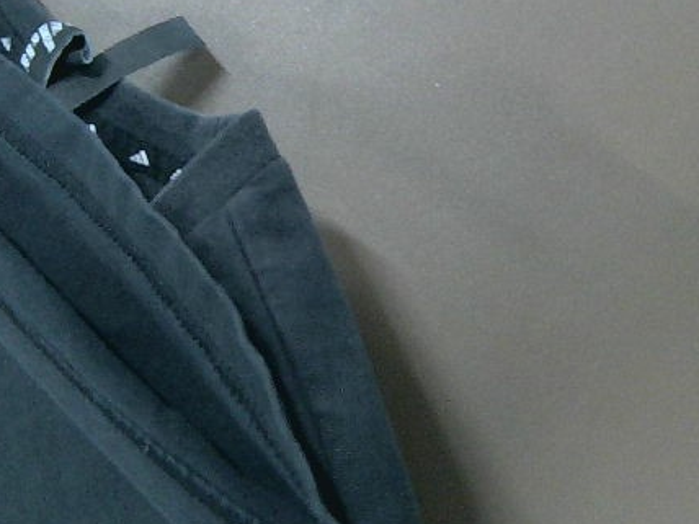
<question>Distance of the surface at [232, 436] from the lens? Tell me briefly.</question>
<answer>Looks like 0.209 m.</answer>
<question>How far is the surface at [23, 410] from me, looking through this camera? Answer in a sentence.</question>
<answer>It's roughly 0.231 m from the lens.</answer>
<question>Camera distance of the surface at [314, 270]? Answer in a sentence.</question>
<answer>I'd estimate 0.211 m.</answer>
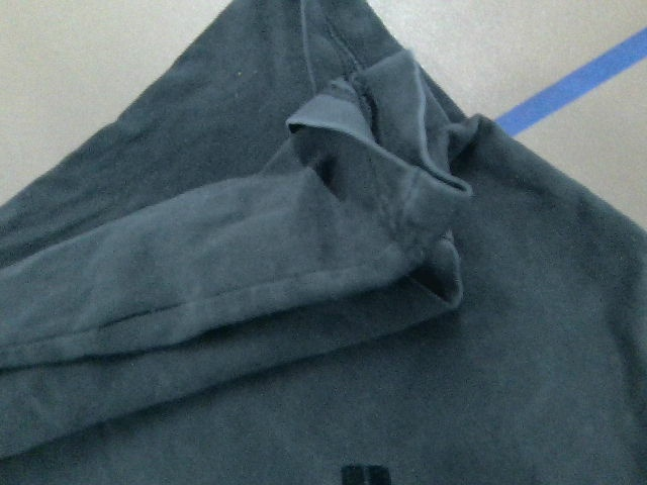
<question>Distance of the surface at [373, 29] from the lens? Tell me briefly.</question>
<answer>Looks like 0.175 m.</answer>
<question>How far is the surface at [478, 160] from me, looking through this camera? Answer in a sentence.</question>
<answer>It's roughly 0.172 m from the lens.</answer>
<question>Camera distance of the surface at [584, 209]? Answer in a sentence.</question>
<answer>I'd estimate 0.163 m.</answer>
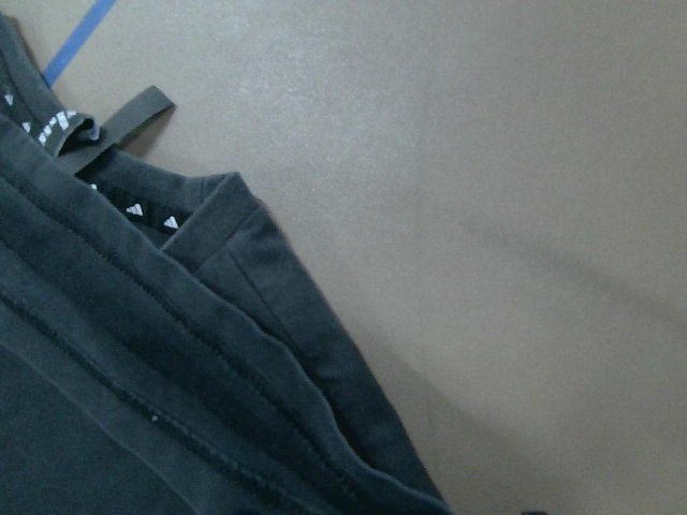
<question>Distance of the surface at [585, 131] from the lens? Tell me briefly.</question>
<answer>Looks like 0.160 m.</answer>
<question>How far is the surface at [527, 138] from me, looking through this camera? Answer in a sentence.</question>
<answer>It's roughly 0.164 m from the lens.</answer>
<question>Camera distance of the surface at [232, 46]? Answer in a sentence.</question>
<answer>I'd estimate 0.205 m.</answer>
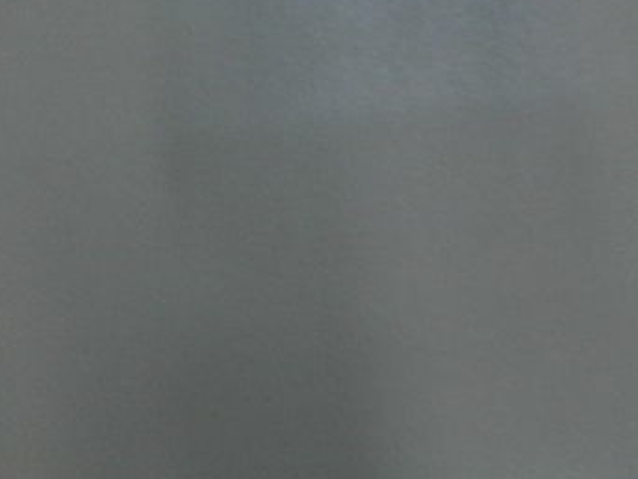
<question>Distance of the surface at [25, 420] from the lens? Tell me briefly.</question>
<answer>Looks like 0.355 m.</answer>
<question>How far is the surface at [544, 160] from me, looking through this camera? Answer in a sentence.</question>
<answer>It's roughly 0.338 m from the lens.</answer>
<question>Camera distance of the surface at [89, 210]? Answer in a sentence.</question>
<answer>I'd estimate 0.360 m.</answer>
